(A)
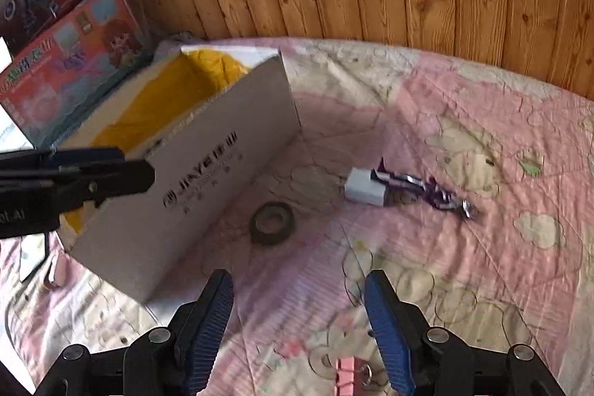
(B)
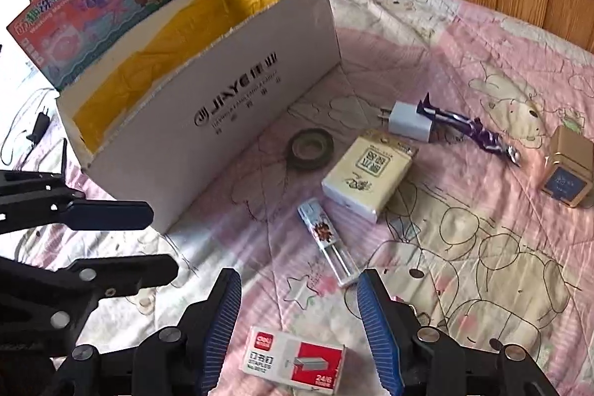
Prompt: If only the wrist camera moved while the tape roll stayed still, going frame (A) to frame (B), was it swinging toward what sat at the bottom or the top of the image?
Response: the bottom

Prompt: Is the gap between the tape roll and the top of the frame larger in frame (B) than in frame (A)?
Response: no

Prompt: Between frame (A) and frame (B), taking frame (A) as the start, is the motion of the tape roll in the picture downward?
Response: no

